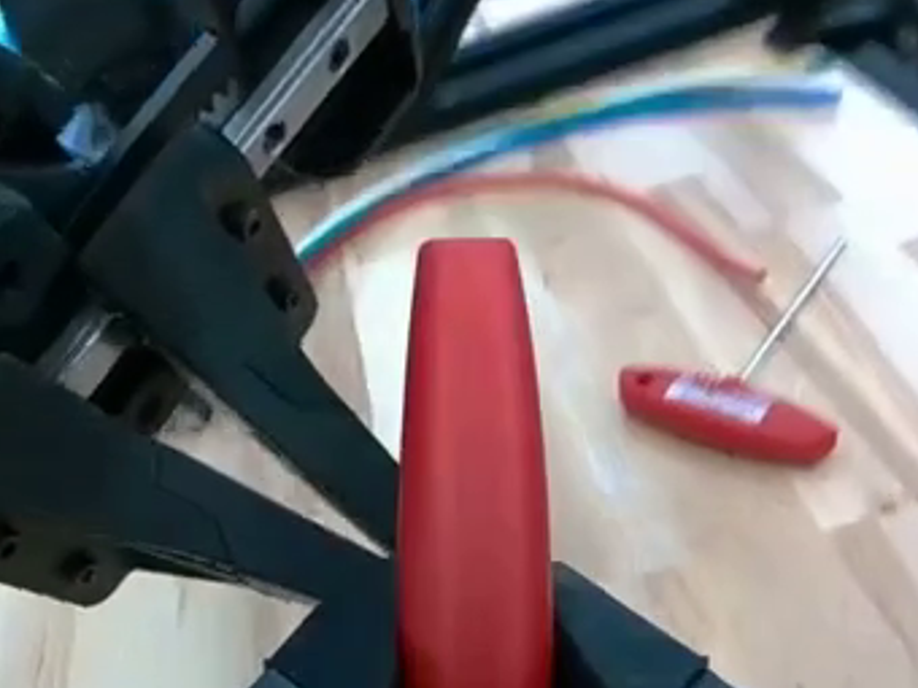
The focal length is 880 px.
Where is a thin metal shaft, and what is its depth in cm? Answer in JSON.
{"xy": [819, 271], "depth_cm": 35.3}
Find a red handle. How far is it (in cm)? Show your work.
Position in the image: (471, 497)
Edges: (398, 584), (549, 584)
Span in the image = 549 - 398 = 151 px
Real span ≈ 1.4 cm
Depth = focal length * real span / span in the image = 880 * 1.4 / 151 = 8.2 cm
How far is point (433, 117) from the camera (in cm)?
51.0
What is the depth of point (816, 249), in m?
0.36
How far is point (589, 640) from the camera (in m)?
0.08
